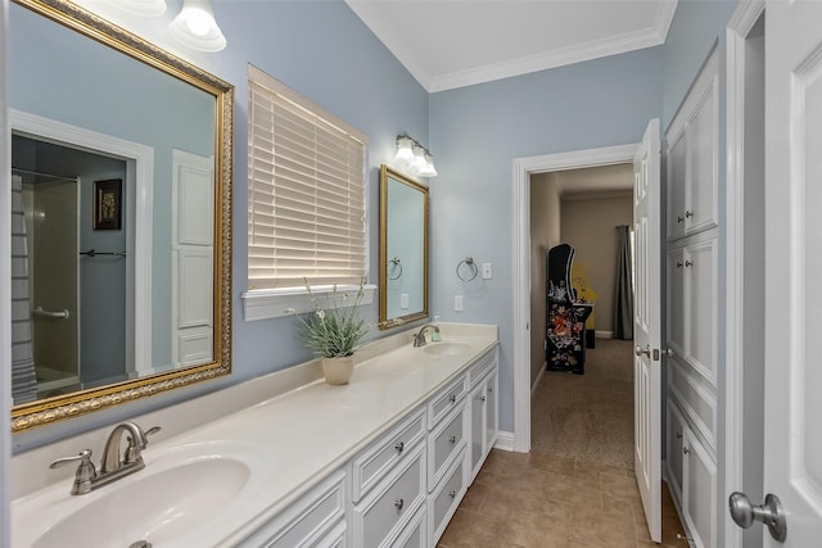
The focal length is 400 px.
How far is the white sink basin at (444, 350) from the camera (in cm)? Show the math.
Edges: (423, 348), (469, 349)
Actual span: about 29.8 cm
Apparent span = sqrt((469 - 423)^2 + (349 - 348)^2) = 46 px
Distance = focal length * actual span / apparent span = 400 * 29.8 / 46 = 259.1 cm
